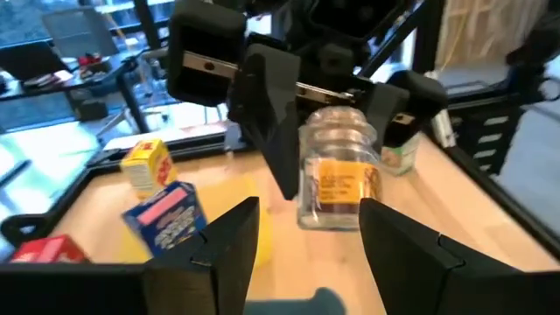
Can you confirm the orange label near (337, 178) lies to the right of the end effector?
Yes
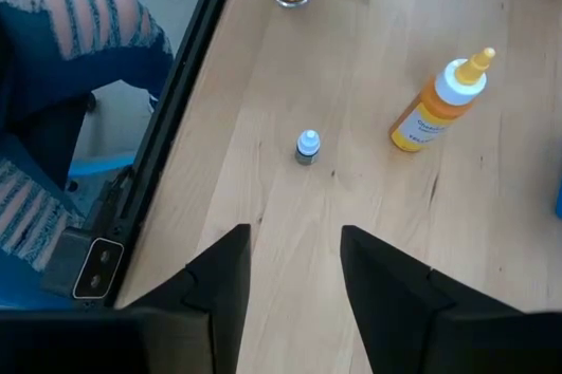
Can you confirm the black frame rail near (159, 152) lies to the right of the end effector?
No
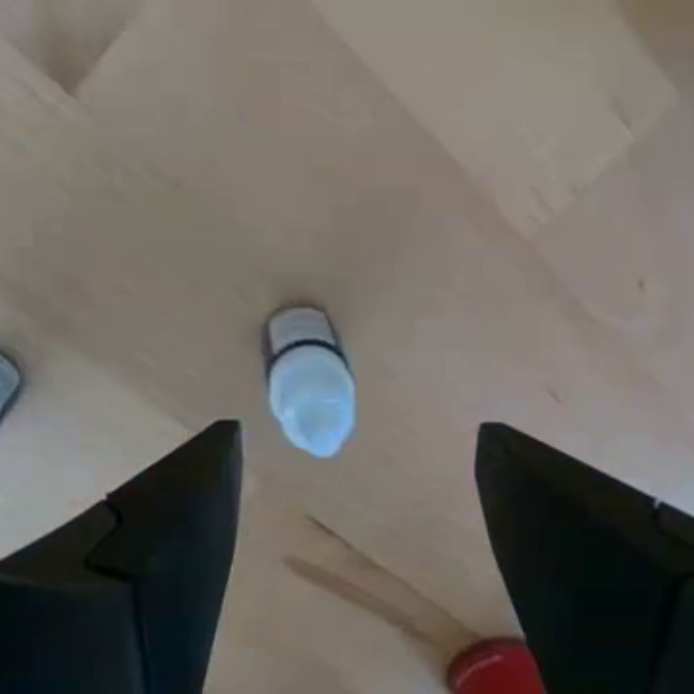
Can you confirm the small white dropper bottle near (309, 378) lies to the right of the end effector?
No
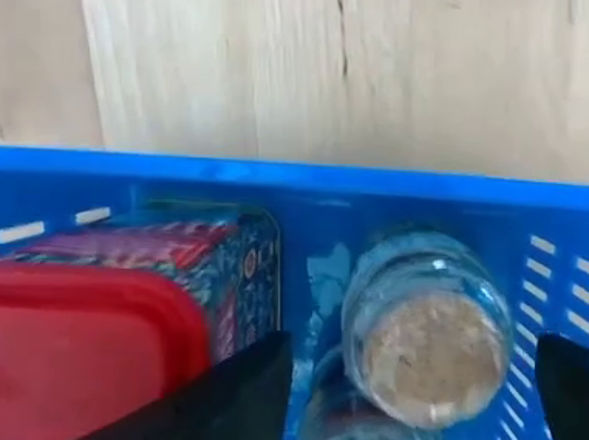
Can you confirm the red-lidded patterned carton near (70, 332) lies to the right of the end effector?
No
